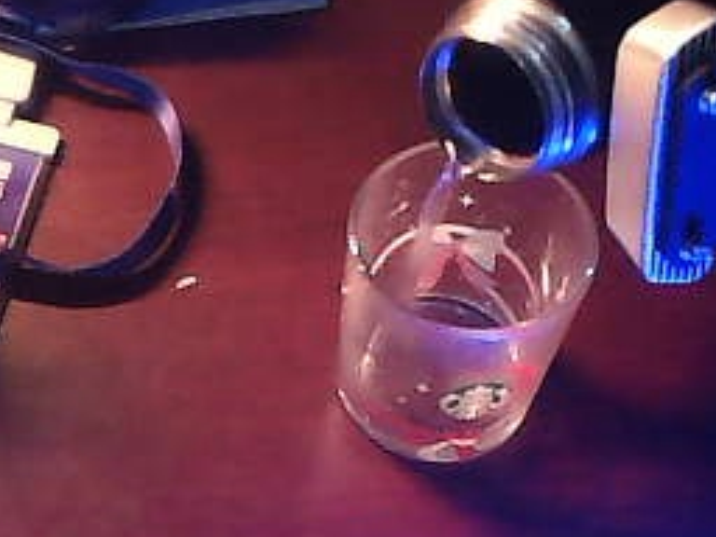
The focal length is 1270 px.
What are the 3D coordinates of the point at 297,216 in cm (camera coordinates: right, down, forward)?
(-2.5, -2.1, 51.9)

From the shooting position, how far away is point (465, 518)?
449mm

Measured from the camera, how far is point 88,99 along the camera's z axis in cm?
54.6

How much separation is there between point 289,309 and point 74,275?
0.084 meters

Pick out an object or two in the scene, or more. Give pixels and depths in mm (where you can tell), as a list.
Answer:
- glass cup (462, 311)
- black thermos (574, 23): 352 mm

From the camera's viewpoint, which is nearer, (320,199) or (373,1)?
(320,199)

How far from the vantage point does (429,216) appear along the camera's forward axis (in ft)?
1.438

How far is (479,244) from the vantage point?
17.58 inches

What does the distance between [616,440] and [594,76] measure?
0.559 ft

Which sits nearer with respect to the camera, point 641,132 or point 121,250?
point 641,132

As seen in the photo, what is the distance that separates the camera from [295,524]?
0.442 metres

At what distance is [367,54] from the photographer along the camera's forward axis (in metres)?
0.574

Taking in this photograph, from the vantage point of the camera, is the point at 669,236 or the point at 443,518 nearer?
the point at 669,236

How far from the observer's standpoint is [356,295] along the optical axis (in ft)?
1.337

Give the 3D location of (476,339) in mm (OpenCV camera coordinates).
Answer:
(36, 22, 388)

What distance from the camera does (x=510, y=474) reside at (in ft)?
1.510

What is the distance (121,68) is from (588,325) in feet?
0.746
